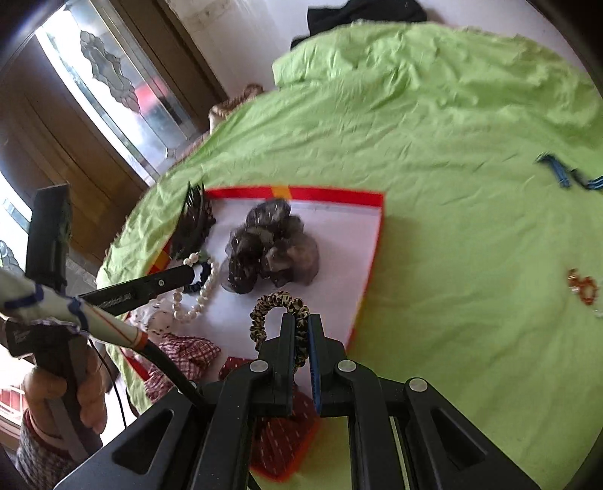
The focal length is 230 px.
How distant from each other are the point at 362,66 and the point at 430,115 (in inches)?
8.07

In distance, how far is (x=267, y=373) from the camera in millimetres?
74

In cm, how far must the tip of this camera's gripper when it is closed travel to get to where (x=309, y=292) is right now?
7.5

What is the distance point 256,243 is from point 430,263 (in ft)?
0.501

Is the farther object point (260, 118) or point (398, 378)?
point (260, 118)

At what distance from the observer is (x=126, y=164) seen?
0.699 m

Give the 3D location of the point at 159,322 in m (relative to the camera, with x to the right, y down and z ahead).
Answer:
(-0.140, 0.064, 0.200)

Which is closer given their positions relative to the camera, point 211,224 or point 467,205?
point 467,205

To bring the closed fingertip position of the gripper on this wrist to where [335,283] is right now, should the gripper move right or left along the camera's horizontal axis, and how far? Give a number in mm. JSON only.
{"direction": "right", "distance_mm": 33}

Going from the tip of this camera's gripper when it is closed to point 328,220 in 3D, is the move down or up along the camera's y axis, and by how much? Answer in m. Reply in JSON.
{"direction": "up", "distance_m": 0.079}

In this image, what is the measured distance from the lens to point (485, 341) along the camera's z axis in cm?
12.9

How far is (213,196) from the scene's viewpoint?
330mm

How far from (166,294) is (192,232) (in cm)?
8.8

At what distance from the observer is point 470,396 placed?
11.3 cm

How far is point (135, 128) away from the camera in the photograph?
0.671 m

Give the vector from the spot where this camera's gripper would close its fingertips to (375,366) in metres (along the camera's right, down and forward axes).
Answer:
(0.058, 0.044, 0.027)

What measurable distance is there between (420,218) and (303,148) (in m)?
0.225

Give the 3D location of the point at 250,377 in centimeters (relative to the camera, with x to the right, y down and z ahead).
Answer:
(-1.6, 4.0, 7.1)

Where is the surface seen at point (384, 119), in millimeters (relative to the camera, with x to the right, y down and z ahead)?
(152, -246, 331)

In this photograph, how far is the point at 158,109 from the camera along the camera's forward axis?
711mm

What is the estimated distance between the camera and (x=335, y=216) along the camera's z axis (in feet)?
0.803

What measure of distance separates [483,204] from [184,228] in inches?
14.35

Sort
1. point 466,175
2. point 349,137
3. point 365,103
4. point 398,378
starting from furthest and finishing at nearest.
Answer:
point 365,103 > point 349,137 > point 466,175 > point 398,378

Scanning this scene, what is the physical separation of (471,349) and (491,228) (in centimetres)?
12.4

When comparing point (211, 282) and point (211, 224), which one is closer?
point (211, 282)

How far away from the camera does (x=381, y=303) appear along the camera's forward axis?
182mm

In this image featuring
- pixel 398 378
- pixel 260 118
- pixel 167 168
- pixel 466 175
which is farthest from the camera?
pixel 167 168
